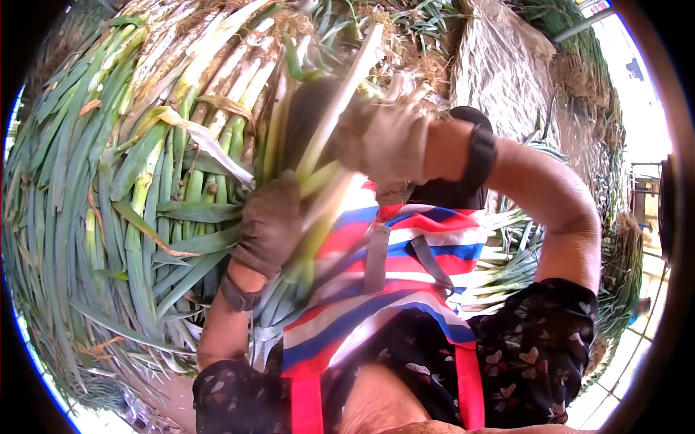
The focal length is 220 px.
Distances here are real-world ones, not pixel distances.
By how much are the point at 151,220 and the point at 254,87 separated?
0.29 metres

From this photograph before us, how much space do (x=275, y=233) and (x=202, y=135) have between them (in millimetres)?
190

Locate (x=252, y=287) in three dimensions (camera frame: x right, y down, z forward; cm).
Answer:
(-10.4, 9.2, 24.7)

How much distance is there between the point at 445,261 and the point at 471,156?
0.23 m

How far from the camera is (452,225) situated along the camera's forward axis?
348 millimetres

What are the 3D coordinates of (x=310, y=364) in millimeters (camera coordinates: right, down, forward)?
(-27, 150, 178)

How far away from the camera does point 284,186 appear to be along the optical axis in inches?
11.68

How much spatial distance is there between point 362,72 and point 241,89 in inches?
8.24

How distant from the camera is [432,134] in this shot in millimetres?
188

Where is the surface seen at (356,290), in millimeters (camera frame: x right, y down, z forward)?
(28, 115, 311)

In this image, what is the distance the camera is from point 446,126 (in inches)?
7.18

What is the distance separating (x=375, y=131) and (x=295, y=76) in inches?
10.93

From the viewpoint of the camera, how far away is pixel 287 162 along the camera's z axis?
409 millimetres

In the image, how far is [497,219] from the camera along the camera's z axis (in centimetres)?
82.4

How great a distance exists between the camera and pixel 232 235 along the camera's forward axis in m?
0.30

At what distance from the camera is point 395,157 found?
0.20 meters

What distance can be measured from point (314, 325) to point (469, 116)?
0.43 m

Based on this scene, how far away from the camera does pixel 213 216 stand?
0.30m
